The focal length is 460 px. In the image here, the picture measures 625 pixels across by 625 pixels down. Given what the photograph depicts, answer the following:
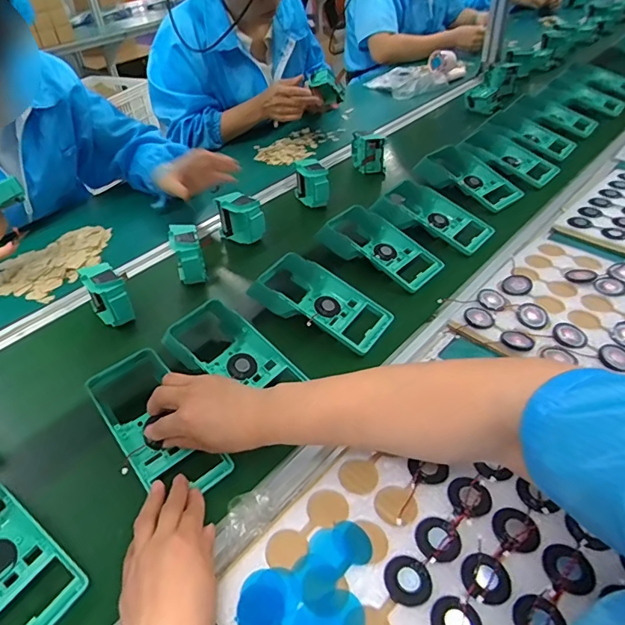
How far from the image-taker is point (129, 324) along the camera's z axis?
0.642 m

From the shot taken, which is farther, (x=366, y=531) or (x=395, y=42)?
(x=395, y=42)

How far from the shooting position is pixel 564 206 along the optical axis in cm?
80.5

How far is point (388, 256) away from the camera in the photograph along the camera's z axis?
0.713m

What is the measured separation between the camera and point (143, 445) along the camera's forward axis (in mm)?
464

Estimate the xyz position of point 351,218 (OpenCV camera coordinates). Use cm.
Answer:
(6.4, -15.7, 76.6)

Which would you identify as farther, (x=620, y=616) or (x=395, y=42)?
(x=395, y=42)

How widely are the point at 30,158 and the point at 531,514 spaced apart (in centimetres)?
92.0

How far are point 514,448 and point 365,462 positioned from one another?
0.135 metres

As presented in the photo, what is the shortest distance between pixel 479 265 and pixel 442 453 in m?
0.408

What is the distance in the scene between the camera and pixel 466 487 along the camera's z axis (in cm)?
41.2

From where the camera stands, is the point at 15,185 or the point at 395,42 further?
the point at 395,42

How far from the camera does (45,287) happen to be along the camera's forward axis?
0.703 m

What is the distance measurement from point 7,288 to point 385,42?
55.52 inches

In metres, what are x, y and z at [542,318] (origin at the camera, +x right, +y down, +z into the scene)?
(0.278, 0.006, 0.585)

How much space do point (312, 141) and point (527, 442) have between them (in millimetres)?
927

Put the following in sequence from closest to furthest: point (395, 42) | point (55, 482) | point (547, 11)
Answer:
point (55, 482), point (395, 42), point (547, 11)

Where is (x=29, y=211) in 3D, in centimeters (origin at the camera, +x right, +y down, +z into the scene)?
(-53.1, -19.0, 82.3)

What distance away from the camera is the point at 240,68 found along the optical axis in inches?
42.60

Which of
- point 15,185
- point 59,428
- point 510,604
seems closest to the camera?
point 510,604

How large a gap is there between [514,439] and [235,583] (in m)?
0.237

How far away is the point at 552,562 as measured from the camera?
370mm

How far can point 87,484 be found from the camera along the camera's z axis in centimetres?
47.4
